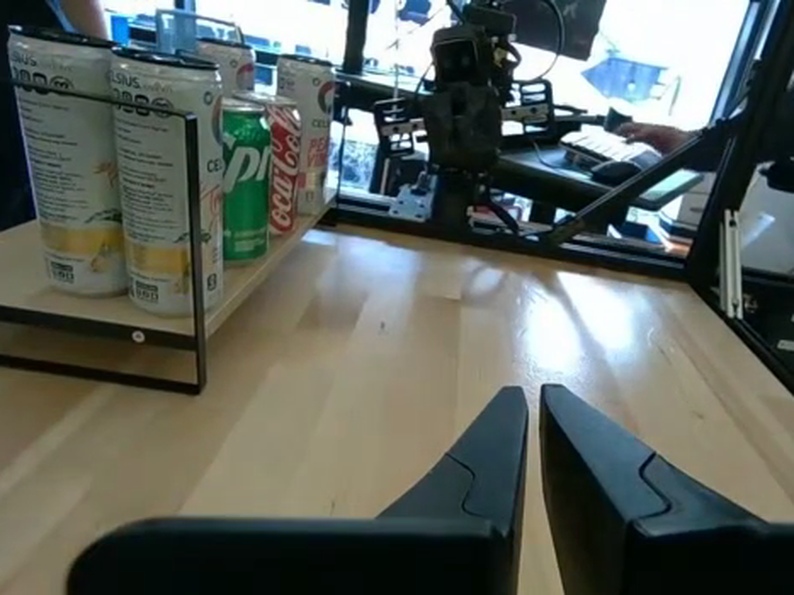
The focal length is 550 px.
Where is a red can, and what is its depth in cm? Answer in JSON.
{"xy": [284, 118], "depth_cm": 47.7}
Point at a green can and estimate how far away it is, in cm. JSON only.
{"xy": [245, 133], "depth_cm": 40.4}
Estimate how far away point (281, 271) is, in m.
0.563
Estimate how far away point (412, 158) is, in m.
0.578
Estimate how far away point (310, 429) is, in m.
0.354
